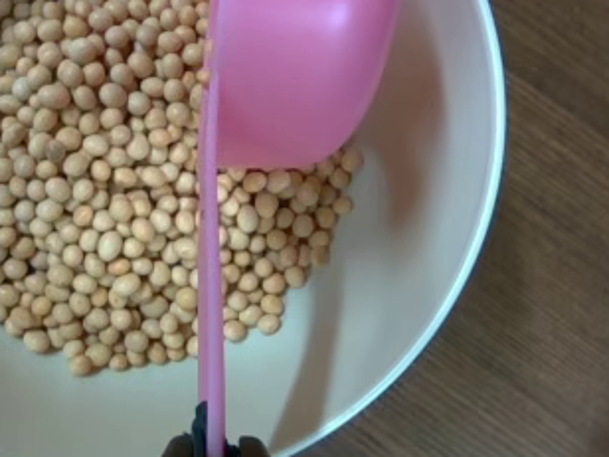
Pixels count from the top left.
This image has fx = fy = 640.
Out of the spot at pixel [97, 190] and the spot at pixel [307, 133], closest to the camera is the spot at pixel [307, 133].
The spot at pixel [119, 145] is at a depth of 17 centimetres.
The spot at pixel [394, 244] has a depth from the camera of 17 centimetres.
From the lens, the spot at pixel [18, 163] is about 16 centimetres away.
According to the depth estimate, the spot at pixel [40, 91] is 17 centimetres from the camera.
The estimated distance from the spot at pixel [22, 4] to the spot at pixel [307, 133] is 11 centimetres.
